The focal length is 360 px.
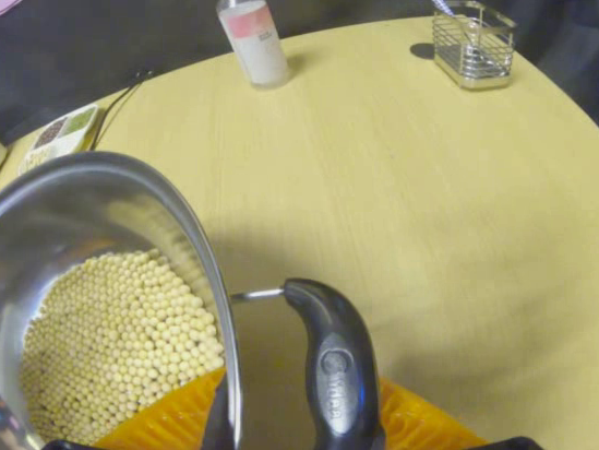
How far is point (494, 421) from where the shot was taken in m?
0.15

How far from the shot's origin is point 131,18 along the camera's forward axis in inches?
17.58

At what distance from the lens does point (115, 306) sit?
185 mm

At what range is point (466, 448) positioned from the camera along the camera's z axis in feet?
0.23

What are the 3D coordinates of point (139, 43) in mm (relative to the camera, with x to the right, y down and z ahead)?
(-281, -368, 495)

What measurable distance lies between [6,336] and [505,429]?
0.34 m

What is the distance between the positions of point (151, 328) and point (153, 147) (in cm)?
27.2

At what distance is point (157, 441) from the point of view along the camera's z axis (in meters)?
0.07

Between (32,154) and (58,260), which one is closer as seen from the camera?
(58,260)

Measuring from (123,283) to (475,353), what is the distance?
0.711 ft

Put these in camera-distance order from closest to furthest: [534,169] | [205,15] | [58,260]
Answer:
1. [58,260]
2. [534,169]
3. [205,15]

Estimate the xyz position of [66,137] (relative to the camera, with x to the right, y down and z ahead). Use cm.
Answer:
(-34.8, -15.1, 42.3)

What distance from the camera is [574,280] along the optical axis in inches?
7.19

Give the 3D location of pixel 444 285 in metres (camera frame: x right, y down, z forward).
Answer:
(0.093, 0.044, 0.207)

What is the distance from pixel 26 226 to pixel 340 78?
0.36m

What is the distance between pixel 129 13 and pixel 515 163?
24.16 inches

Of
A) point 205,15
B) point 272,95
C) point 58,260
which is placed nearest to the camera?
point 58,260

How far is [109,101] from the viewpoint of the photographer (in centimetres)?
50.6

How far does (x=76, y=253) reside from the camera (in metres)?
0.20

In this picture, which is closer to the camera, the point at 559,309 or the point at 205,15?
the point at 559,309

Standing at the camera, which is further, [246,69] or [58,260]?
[246,69]

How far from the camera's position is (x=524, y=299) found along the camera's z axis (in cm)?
18.6

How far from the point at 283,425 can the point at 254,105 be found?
354 mm
